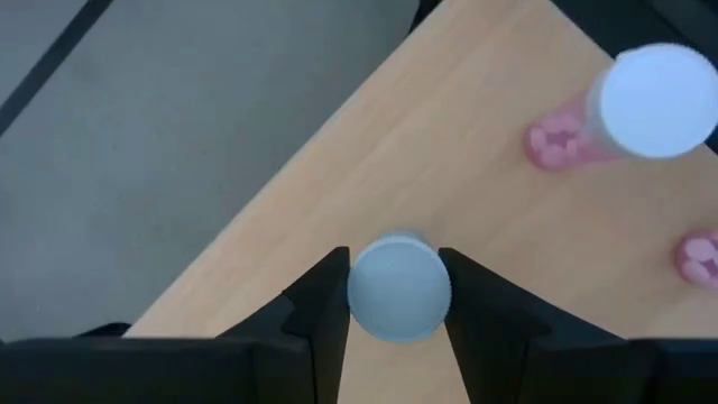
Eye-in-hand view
I want to know how far the blue-teal white-capped medicine bottle is from the camera. -> approx. 8.4 centimeters
